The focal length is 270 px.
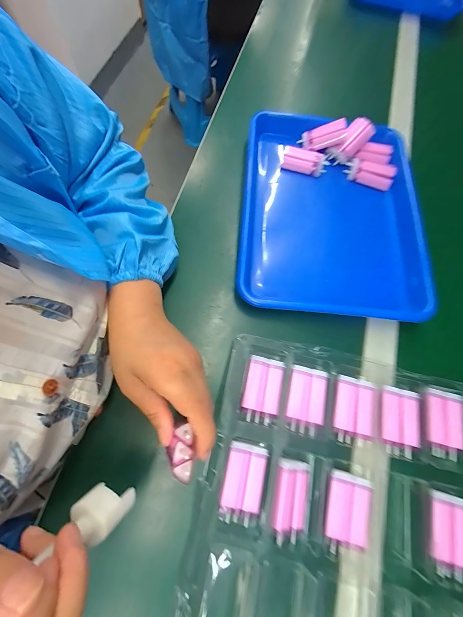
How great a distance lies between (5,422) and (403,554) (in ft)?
1.281

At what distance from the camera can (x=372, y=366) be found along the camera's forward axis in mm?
326

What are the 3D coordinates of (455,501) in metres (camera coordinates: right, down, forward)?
(0.232, 0.200, 0.297)

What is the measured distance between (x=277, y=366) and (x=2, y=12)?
374mm

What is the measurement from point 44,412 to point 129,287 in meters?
0.125

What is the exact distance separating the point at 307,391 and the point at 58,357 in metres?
0.252

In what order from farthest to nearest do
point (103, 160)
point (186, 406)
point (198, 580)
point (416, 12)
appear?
1. point (416, 12)
2. point (103, 160)
3. point (198, 580)
4. point (186, 406)

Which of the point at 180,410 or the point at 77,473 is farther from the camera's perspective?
the point at 77,473

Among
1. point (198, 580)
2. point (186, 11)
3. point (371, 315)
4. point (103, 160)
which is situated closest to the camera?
point (198, 580)

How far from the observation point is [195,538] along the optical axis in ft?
0.843

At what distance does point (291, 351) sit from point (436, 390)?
176 millimetres

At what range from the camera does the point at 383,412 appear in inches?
12.49

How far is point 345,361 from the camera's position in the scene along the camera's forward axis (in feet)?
1.063

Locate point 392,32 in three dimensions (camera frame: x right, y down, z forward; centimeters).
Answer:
(39.1, -67.4, 66.3)

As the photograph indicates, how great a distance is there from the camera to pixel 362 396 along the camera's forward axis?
12.56 inches

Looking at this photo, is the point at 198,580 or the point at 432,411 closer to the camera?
the point at 198,580

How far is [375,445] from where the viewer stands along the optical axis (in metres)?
0.306

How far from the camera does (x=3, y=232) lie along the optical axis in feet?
0.522

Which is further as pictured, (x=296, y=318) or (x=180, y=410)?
(x=296, y=318)

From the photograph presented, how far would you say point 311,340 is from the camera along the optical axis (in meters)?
0.356

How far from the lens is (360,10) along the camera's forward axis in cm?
66.5

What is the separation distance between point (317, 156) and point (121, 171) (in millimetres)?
299

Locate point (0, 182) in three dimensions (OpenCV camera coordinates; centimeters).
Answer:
(-15.0, -8.2, 17.0)
